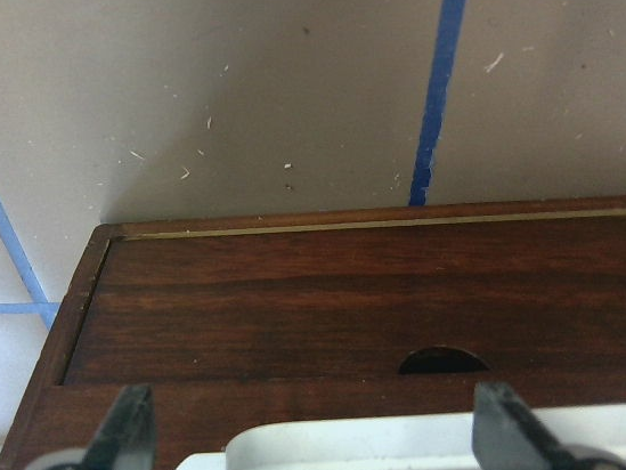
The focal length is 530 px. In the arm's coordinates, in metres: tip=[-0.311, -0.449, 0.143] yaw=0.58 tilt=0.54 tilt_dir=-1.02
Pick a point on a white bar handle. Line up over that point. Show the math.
White bar handle: pixel (379, 469)
Going straight down, the gripper lands at: (304, 137)
Error right in the image ~ 0.021 m
Error up in the image ~ -0.026 m
Image right, in the arm's axes = (cos(yaw), sin(yaw)) = (cos(0.58), sin(0.58)) = (0.836, 0.548)
Image up, in the arm's axes = (-sin(yaw), cos(yaw)) = (-0.548, 0.836)
Move = error right * image right + error up * image up = 0.021 * (0.836, 0.548) + (-0.026) * (-0.548, 0.836) = (0.032, -0.010) m
Target = tip + move = (-0.311, -0.449) + (0.032, -0.010) = (-0.279, -0.459) m
Length of the move = sqrt(0.032**2 + (-0.010)**2) = 0.034 m
Lined up before moving (within 0.02 m)? 0.034 >= 0.02, so no
